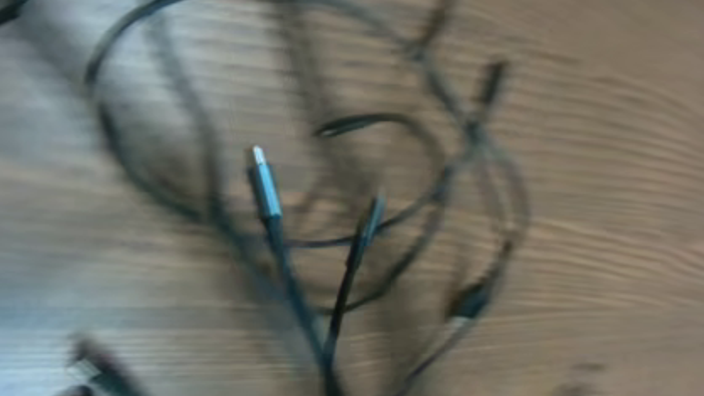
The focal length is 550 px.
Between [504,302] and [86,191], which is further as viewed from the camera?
[504,302]

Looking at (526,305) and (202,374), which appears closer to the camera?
(202,374)

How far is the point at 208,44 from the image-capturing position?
26.3 centimetres

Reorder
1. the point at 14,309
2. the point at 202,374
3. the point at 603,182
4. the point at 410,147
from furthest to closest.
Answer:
the point at 603,182, the point at 410,147, the point at 202,374, the point at 14,309

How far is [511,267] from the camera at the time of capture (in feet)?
1.38

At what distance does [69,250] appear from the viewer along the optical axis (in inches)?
9.76

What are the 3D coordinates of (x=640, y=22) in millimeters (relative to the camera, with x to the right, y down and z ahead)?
(225, -136, 438)

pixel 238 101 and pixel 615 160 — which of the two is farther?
pixel 615 160

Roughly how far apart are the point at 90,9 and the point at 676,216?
1.745ft

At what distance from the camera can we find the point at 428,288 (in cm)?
37.8

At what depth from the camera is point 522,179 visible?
404mm

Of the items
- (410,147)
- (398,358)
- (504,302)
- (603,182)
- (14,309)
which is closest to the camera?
(14,309)

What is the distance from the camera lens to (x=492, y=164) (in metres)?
0.38

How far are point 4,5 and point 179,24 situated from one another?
7.0 centimetres

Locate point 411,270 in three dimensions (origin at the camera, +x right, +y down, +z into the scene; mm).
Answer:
(40, 49, 365)

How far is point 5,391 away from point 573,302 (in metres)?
0.42

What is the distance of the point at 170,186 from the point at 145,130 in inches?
1.16

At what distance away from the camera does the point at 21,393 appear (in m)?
0.25

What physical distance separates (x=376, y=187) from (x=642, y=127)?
0.894 ft

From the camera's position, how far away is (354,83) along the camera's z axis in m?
0.31

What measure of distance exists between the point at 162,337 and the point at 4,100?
135 mm

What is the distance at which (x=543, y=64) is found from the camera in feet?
1.28

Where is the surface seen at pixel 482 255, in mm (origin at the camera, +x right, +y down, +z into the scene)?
(95, 42, 399)
